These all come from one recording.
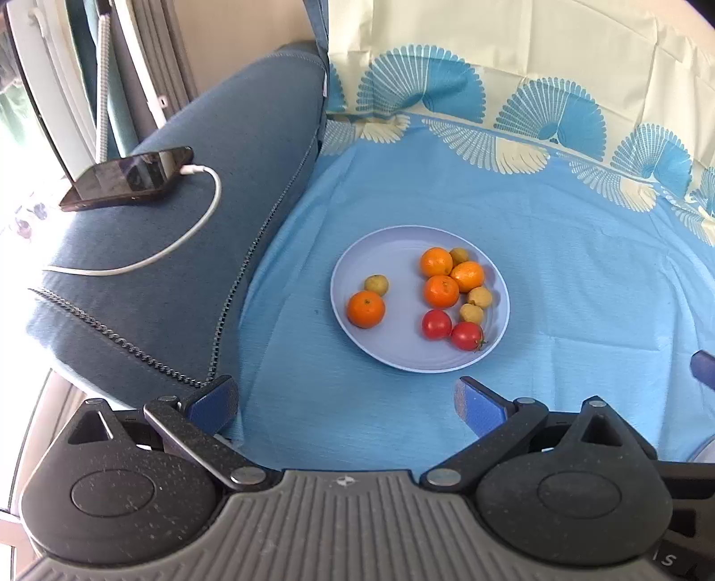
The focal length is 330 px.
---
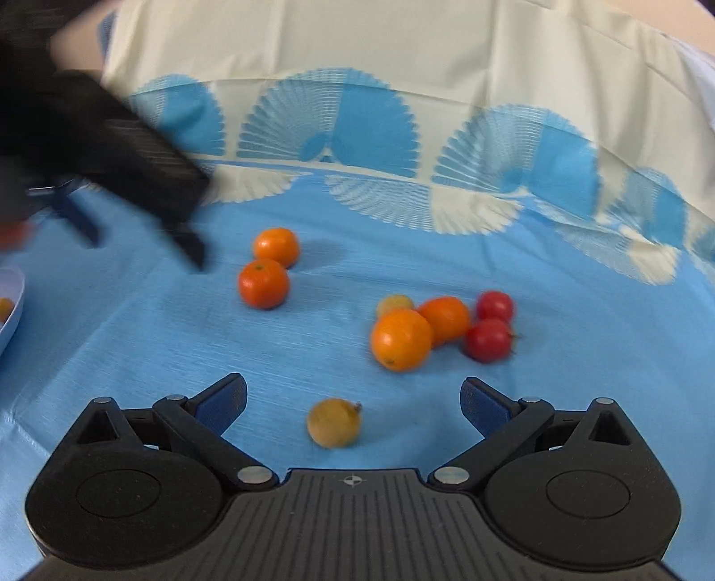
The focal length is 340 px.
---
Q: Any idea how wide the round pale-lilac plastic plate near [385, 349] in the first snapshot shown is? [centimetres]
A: roughly 19.1 cm
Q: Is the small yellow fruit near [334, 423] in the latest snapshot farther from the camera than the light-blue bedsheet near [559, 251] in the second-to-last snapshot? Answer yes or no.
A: no
